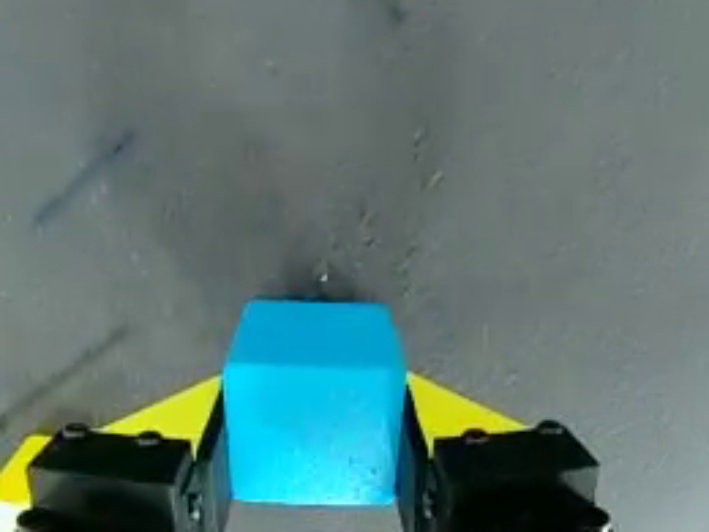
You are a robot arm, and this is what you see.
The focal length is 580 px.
Could you work out the distance between the surface at (598, 328) and the blue cube located at (312, 402)? (Unit: millimetres) Roughly is fine.
77 millimeters
Tell me the distance between the camera and the blue cube located at (312, 402). (Unit: millimetres) Roughly is fine.
94 millimeters
Determine the distance from the surface at (413, 203) to the surface at (554, 140). (Unit: millimetres) Roughly is fine.
34 millimeters
How far does the camera sit from the surface at (410, 1)? (Unit: millimetres) Roughly is fine.
107 millimeters
